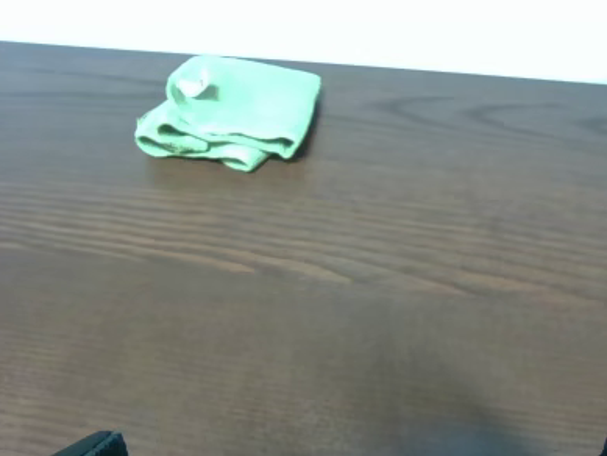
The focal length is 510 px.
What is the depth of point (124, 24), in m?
0.593
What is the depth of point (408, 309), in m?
0.310
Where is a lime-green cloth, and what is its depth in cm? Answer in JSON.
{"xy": [234, 114], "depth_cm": 42.4}
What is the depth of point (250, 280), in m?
0.323
